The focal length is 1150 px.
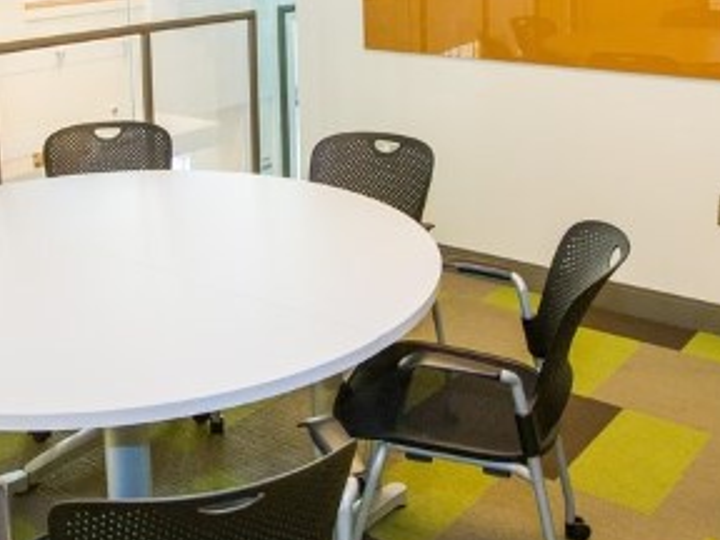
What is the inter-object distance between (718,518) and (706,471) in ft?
0.95

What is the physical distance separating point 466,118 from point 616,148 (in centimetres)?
70

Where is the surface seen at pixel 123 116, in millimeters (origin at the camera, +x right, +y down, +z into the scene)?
(-1125, -732, 5349)

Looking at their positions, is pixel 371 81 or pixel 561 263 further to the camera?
pixel 371 81

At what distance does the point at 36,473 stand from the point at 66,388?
1.49m

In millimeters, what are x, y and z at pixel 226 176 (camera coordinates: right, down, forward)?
(-422, -294, 3567)

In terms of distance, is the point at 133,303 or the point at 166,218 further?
the point at 166,218

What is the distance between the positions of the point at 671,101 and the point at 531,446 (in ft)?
8.28

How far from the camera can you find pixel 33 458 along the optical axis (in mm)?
3497

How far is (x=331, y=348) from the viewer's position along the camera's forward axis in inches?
85.5

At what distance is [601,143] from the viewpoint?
4.86 meters

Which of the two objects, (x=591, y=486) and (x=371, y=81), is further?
(x=371, y=81)

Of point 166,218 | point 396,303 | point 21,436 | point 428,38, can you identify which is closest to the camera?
point 396,303

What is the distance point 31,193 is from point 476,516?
1580mm

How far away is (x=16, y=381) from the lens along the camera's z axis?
2012mm

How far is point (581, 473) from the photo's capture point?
355 cm

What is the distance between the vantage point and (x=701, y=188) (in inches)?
184

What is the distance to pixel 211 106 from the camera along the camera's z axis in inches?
228

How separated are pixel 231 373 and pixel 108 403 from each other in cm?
23

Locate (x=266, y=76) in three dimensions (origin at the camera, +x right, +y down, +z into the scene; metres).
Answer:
(-0.50, -1.03, 6.06)

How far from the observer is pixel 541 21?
16.0 ft

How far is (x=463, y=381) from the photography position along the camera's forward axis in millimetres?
2910

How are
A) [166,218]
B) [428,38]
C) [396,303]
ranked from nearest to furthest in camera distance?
1. [396,303]
2. [166,218]
3. [428,38]
